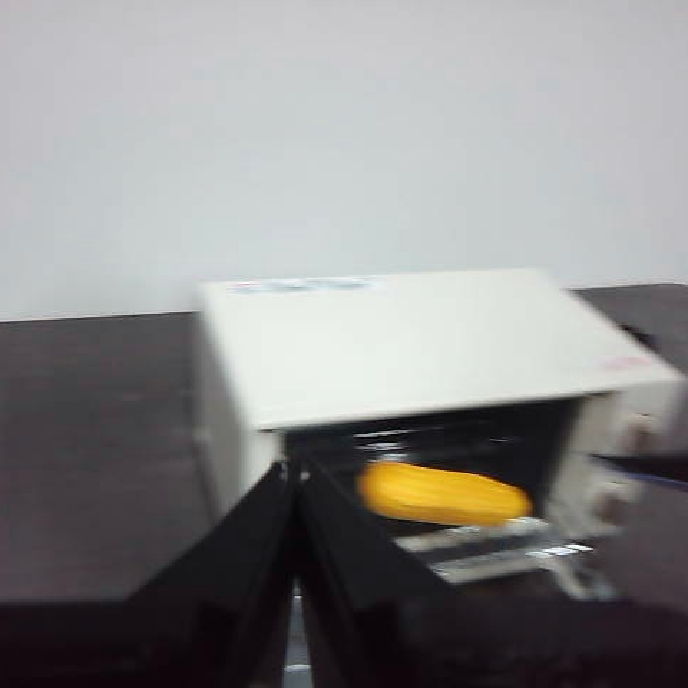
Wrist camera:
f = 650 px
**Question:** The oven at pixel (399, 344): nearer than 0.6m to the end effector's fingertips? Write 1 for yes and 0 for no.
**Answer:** 1

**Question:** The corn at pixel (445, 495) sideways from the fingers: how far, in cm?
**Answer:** Looks like 11.7cm right.

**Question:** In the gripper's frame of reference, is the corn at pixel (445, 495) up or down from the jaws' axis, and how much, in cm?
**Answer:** The TCP, moving up or down in the gripper's own frame to center on the corn at pixel (445, 495), needs to go 22.0cm down.

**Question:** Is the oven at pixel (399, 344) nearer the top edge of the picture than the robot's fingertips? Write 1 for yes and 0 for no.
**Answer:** 1.

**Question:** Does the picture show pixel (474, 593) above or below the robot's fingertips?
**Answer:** In the picture, pixel (474, 593) is below the robot's fingertips.

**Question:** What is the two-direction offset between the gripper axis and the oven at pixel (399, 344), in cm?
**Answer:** It's 8.2cm right and 10.9cm down in the gripper's frame.

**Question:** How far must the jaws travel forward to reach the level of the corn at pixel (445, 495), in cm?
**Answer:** 33.5cm forward.

